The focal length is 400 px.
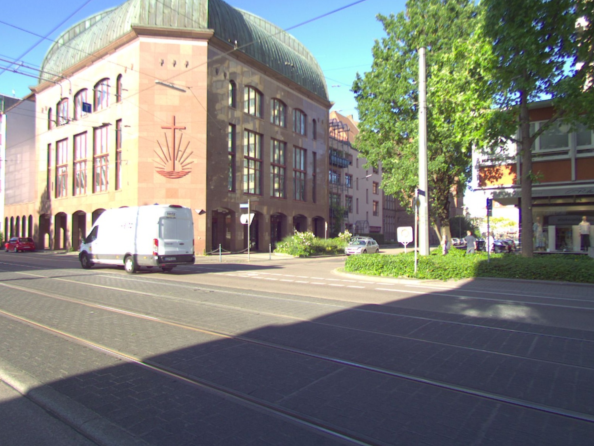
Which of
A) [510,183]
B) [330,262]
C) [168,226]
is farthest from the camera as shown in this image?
[330,262]

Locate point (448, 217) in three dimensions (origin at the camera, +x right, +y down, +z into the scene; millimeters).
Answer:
(10910, -409, 29149)

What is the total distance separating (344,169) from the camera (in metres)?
60.4

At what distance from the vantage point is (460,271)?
14835 millimetres

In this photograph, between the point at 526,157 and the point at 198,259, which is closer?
the point at 198,259

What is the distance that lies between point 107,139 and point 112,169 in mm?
3128

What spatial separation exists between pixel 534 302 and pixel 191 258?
10.9 metres

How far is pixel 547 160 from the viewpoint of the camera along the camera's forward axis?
20312 millimetres

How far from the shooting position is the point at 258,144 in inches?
1384

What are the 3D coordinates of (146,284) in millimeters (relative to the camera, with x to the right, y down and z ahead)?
(-4348, 1722, 11202)

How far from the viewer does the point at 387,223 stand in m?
75.3

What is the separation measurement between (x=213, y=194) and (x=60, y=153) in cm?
1852

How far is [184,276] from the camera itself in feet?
49.2

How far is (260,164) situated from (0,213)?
3416cm

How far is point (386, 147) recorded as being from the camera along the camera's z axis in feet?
90.2

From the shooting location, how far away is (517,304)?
30.7 ft

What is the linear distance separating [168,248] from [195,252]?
1.08 metres

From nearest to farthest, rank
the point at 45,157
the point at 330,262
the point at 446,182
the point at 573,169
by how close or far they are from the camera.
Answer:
the point at 573,169
the point at 330,262
the point at 446,182
the point at 45,157

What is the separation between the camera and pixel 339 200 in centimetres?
5574

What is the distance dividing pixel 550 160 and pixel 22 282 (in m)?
23.0

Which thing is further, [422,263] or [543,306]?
[422,263]

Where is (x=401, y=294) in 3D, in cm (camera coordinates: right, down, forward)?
(282, 189, 1090)
